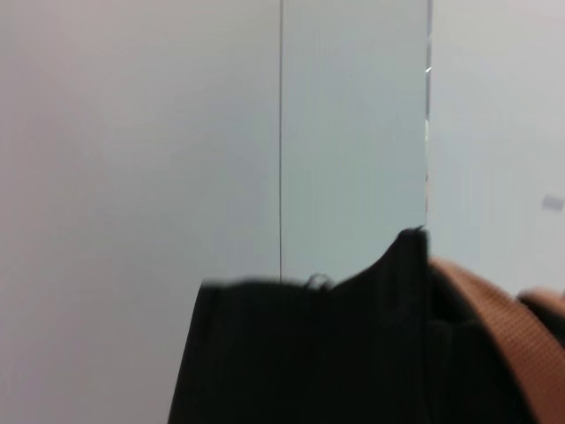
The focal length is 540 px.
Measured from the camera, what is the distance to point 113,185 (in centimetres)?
47.5

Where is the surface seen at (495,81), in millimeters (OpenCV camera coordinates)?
(357, -217, 886)

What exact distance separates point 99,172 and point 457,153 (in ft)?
2.133

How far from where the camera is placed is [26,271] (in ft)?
1.382

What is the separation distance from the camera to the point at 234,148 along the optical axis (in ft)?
1.927

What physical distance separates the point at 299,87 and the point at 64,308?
38.8cm

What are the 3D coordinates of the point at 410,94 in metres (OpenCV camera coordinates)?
(0.227, -0.202, 0.914)

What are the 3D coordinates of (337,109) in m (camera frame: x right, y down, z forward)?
(0.084, -0.145, 0.744)

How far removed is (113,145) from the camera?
0.473 meters

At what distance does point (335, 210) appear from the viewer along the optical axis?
2.445 ft

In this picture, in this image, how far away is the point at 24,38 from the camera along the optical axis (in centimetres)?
41.0

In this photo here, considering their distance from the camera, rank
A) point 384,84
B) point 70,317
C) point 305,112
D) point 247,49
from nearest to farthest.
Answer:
point 70,317, point 247,49, point 305,112, point 384,84

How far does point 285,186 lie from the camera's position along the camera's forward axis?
2.159 ft

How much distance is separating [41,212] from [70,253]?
4.1 centimetres

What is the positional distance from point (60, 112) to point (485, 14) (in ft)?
2.408

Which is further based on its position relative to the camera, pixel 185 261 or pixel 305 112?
pixel 305 112

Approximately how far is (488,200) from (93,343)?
679 mm

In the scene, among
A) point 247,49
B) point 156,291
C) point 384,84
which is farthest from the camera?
point 384,84

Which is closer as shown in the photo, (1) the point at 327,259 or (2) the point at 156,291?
(2) the point at 156,291

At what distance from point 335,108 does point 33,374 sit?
1.627 feet

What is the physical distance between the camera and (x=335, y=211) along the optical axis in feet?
2.446

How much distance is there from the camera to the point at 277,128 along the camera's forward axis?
644 millimetres
